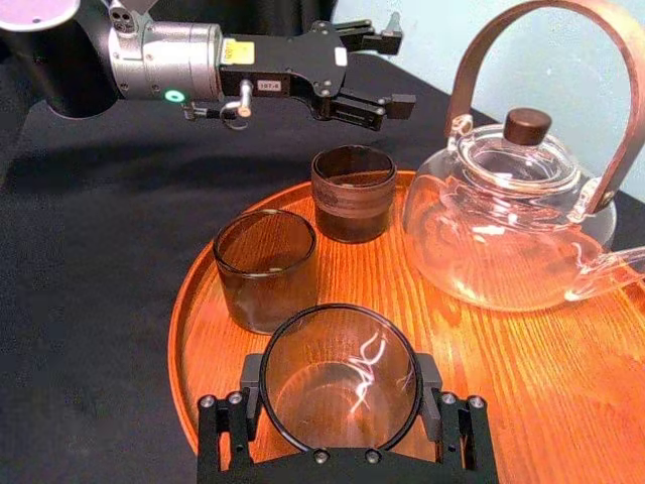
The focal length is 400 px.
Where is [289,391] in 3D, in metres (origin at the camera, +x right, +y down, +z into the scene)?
(-0.017, 0.071, 0.196)

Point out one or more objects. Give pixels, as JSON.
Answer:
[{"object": "glass", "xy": [340, 374]}]

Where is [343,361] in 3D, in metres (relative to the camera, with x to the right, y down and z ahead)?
(0.010, 0.059, 0.206)

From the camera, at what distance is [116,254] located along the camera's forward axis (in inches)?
13.52

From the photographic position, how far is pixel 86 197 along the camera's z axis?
41.4 centimetres

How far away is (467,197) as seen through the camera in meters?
0.263

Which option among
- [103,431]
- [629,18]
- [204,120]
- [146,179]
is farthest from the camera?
[204,120]

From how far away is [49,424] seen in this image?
0.754ft

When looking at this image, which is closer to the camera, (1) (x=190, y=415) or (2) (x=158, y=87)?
(1) (x=190, y=415)

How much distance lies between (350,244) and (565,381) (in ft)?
0.602

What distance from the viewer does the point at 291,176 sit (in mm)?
436

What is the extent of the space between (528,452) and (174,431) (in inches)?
7.67

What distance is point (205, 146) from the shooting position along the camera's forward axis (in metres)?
0.496

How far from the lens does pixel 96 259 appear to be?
0.339m

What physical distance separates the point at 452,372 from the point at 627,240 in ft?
0.731

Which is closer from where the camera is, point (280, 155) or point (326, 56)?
point (326, 56)

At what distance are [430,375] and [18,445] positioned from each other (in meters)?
0.230

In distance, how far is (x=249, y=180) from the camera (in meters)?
0.432
